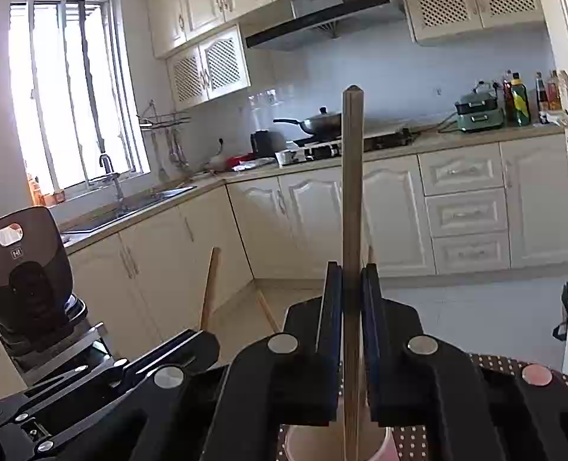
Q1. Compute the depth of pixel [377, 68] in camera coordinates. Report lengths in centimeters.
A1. The depth is 198.9 cm.

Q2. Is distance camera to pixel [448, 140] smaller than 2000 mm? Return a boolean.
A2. True

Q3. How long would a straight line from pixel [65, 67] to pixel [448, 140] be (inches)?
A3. Roughly 89.1 in in a straight line.

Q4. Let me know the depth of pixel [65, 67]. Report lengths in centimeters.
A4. Roughly 184.6 cm from the viewpoint.

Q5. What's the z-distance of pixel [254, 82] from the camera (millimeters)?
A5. That's 2217 mm.

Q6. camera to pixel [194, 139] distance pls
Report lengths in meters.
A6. About 2.711 m.

